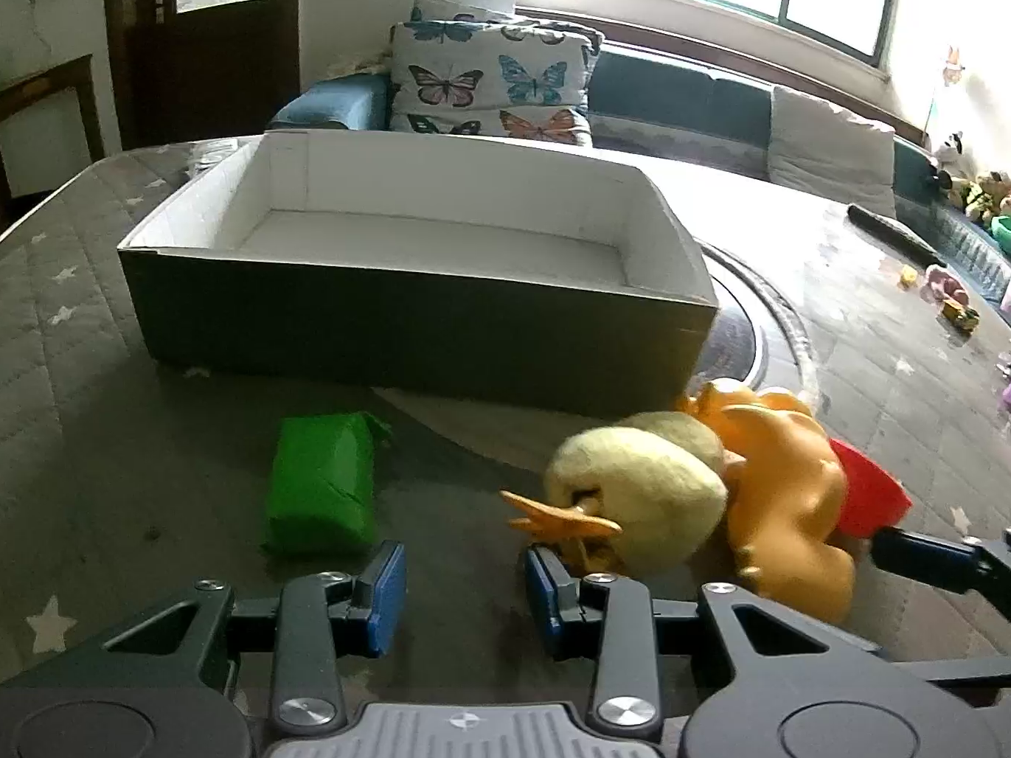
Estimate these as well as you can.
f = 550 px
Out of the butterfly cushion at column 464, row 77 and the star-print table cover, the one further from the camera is the butterfly cushion.
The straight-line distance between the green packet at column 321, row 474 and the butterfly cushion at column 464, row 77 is 156.6 cm.
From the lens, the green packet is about 18.7 cm away.
